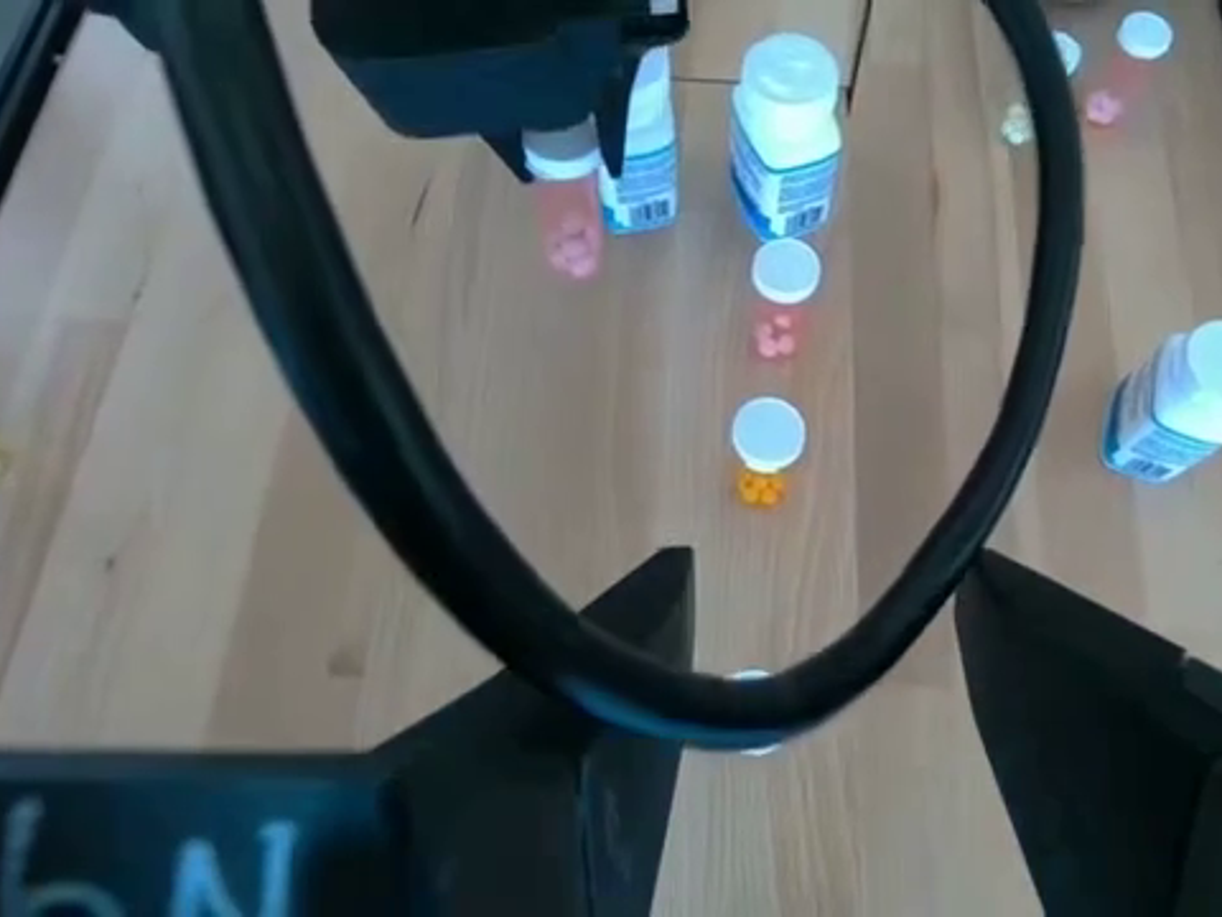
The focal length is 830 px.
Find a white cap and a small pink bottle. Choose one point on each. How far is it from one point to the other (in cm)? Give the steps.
White cap: at (767, 431), depth ~ 30.2 cm
Small pink bottle: at (782, 263), depth ~ 32.9 cm
Gap across the image ~ 6.8 cm
Depth gap = 32.9 - 30.2 = 2.7 cm
Total distance = sqrt(gap across the image**2 + depth gap**2) = sqrt(6.8**2 + 2.7**2) = 7.3 cm
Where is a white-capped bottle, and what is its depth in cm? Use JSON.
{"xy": [1185, 403], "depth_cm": 35.1}
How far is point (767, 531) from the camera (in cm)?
35.2
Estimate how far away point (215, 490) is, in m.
0.40
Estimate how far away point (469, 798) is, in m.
0.05
